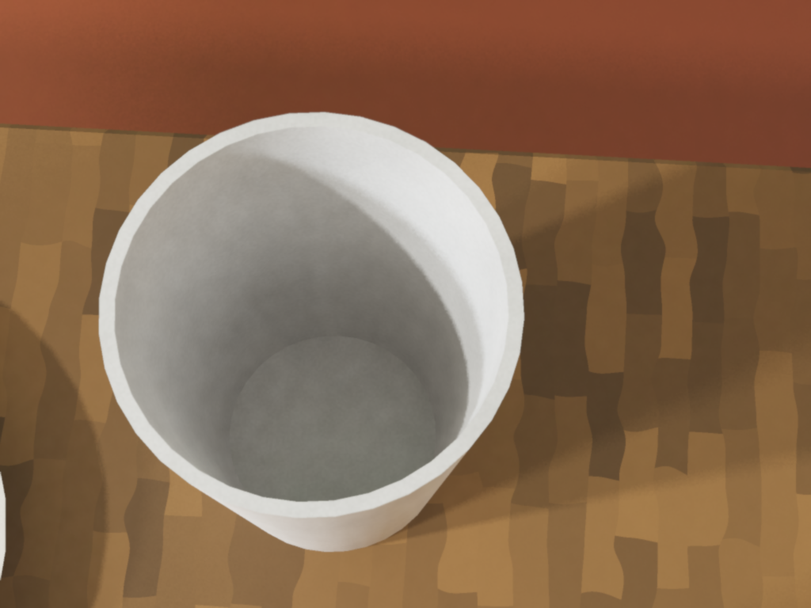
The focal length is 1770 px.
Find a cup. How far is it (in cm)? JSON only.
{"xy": [312, 324], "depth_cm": 44.4}
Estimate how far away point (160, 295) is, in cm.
37.2
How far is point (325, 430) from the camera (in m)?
0.44
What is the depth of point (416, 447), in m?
0.44
